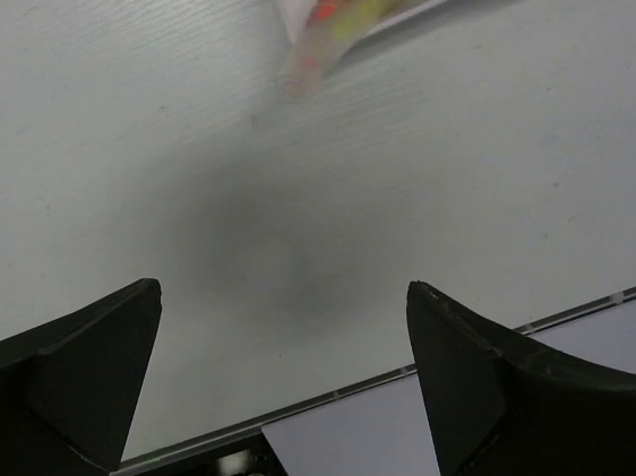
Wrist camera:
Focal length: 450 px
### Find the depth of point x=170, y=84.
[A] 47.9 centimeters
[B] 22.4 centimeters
B

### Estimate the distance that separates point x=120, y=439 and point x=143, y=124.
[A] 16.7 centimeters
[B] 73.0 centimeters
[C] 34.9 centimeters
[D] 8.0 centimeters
A

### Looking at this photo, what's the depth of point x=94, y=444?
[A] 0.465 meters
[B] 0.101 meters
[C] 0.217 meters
B

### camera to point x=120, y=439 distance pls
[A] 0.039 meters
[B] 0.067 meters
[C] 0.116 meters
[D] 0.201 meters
C

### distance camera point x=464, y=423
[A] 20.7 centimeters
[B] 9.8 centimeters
B

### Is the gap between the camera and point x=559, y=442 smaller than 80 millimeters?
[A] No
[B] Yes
B

